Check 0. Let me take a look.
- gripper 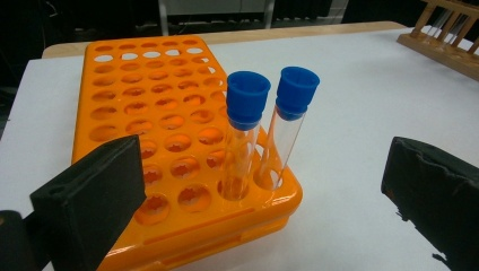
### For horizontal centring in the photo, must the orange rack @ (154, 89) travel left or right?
right

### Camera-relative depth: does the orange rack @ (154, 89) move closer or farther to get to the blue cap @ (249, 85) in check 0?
closer

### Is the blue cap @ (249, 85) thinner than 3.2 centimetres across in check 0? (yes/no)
yes

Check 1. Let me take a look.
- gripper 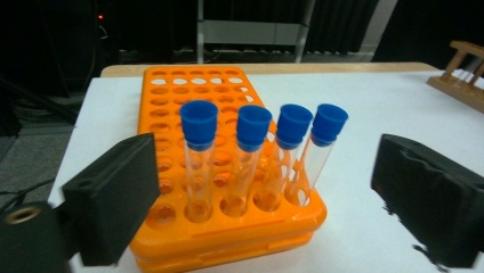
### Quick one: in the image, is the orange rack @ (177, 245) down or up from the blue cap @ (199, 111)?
down

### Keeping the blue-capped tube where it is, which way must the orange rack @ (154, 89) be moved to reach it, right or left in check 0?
right

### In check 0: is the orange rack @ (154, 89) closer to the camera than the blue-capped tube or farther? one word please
farther

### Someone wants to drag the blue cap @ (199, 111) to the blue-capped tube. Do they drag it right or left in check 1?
right

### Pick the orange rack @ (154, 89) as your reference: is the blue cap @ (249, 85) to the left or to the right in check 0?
right

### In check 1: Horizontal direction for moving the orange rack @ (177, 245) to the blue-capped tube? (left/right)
right

